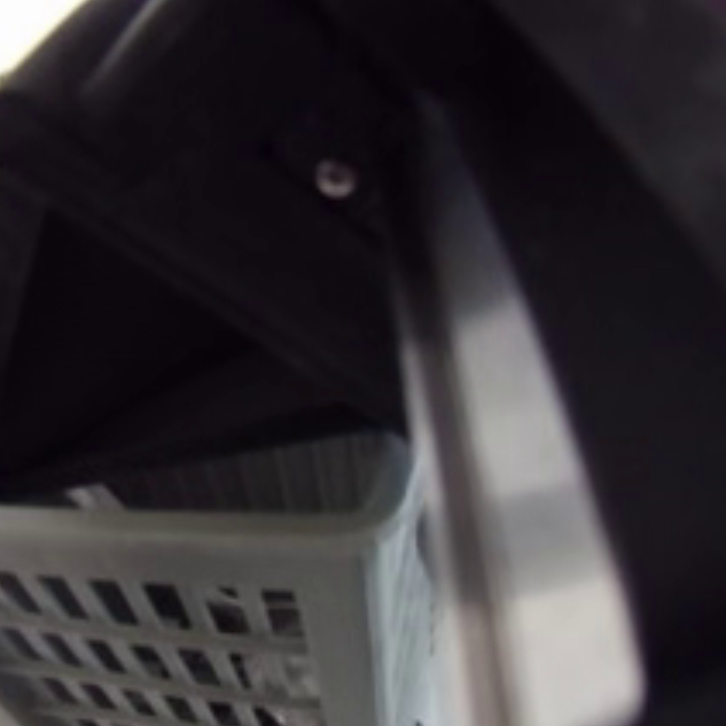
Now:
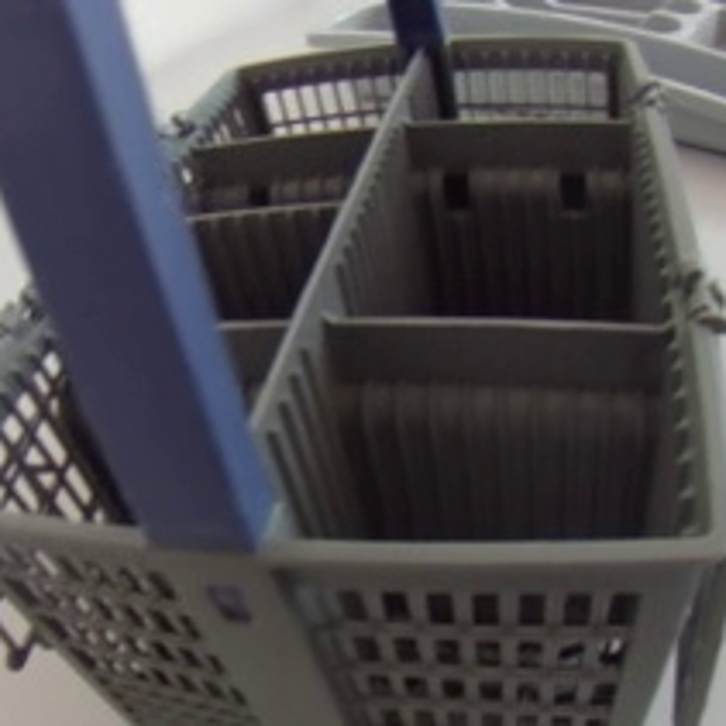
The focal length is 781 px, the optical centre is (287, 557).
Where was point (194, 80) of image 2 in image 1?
hidden
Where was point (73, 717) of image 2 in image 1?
out of view
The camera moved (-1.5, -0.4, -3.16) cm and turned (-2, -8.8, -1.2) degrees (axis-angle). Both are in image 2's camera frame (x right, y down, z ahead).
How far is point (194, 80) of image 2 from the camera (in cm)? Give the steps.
Same point in image 1: hidden, so can't triangulate
Estimated depth ~ 61.4 cm
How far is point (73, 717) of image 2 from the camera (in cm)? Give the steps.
Same point in image 1: out of view, so can't triangulate
Estimated depth ~ 24.5 cm
